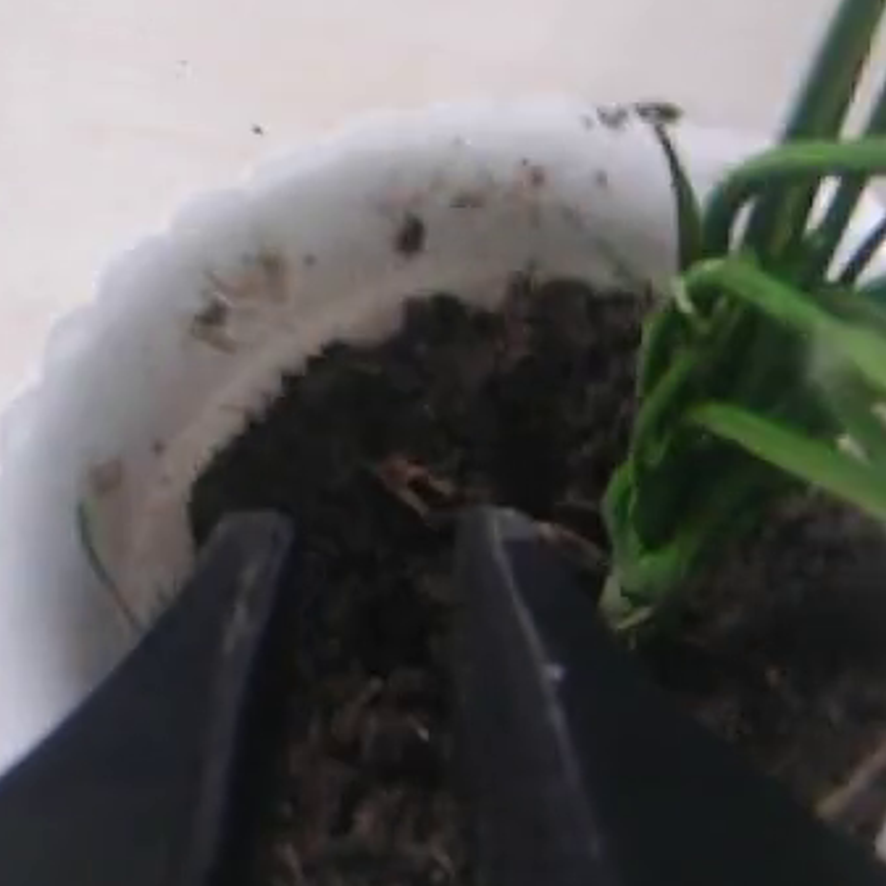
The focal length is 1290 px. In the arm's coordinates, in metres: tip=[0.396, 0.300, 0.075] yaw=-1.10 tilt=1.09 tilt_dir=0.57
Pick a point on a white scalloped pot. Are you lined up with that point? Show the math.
White scalloped pot: at (285, 261)
Going straight down, the gripper lands at: (444, 803)
Gap right in the picture ≈ -0.018 m
Gap up in the picture ≈ 0.065 m
Picture right, in the arm's axes = (cos(yaw), sin(yaw)) = (cos(-1.10), sin(-1.10)) = (0.454, -0.891)
Picture up, in the arm's axes = (-sin(yaw), cos(yaw)) = (0.891, 0.454)
Move = gap right · picture right + gap up · picture up = -0.018 · (0.454, -0.891) + 0.065 · (0.891, 0.454) = (0.050, 0.046) m
Goal = tip + move = (0.396, 0.300) + (0.050, 0.046) = (0.446, 0.346) m
Length of the move = √(0.050² + 0.046²) = 0.068 m
Lined up (within 0.02 m)? 0.068 ≥ 0.02, so no
